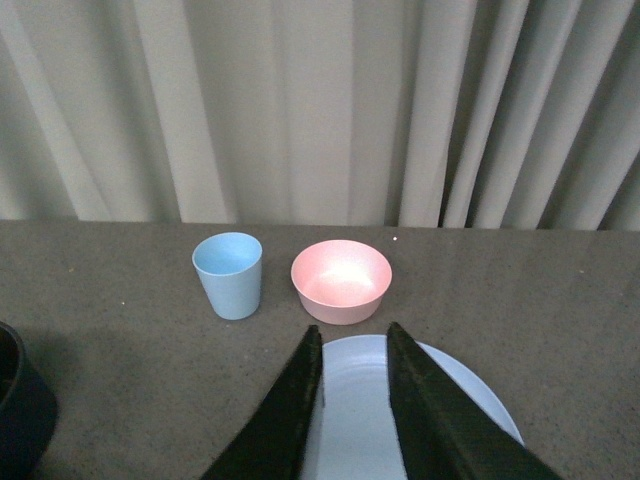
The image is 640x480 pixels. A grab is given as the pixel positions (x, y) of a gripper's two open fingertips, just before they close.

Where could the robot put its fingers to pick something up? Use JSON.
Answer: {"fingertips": [[284, 285], [338, 287]]}

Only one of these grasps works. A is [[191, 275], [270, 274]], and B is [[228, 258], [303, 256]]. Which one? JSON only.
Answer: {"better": "A", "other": "finger_hits_object"}

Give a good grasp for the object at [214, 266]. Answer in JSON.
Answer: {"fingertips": [[190, 280], [269, 265]]}

